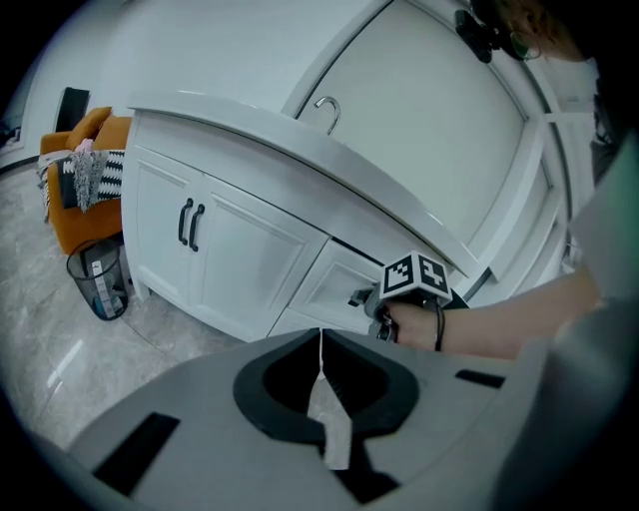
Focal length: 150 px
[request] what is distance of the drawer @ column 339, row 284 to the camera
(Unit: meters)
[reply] 0.355
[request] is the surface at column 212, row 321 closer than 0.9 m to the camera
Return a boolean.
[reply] True
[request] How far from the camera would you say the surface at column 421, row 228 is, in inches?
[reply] 9.7
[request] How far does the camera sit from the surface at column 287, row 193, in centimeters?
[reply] 26.4
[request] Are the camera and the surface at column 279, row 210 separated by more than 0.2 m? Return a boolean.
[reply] True
